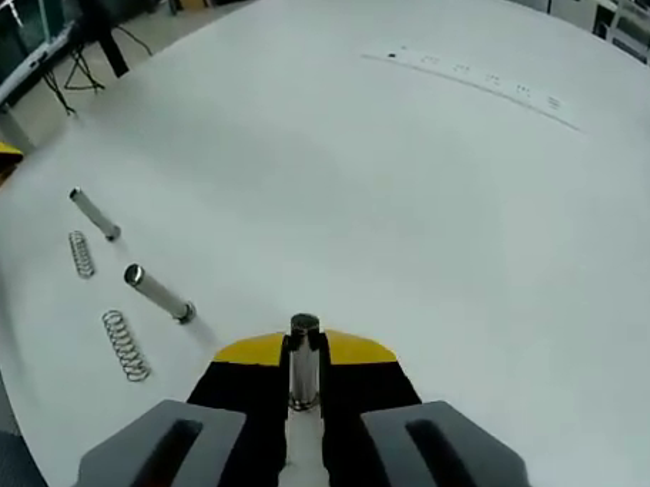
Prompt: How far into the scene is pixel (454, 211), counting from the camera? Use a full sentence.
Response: Pixel (454, 211) is at a depth of 19.9 cm.

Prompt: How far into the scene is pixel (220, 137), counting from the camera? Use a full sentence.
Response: Pixel (220, 137) is at a depth of 27.3 cm.

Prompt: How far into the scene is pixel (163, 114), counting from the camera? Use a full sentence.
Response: Pixel (163, 114) is at a depth of 31.8 cm.

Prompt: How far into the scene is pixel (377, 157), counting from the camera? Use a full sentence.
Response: Pixel (377, 157) is at a depth of 23.4 cm.

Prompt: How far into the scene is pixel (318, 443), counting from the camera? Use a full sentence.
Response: Pixel (318, 443) is at a depth of 13.3 cm.

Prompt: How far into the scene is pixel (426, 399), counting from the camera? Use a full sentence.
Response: Pixel (426, 399) is at a depth of 14.0 cm.

